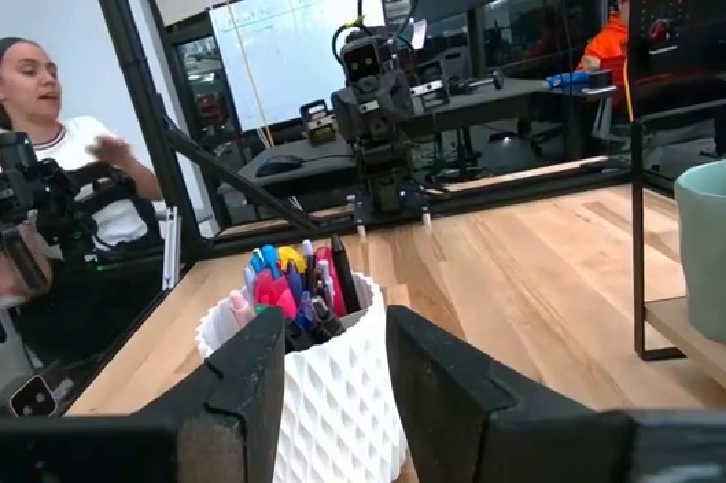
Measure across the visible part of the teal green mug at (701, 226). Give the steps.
True span ≈ 10.7 cm
Endpoints: (701, 165), (701, 332)
Span in the image = 332 - 165 = 167 px
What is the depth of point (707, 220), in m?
0.248
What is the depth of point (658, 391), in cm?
30.5
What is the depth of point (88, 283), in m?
0.884
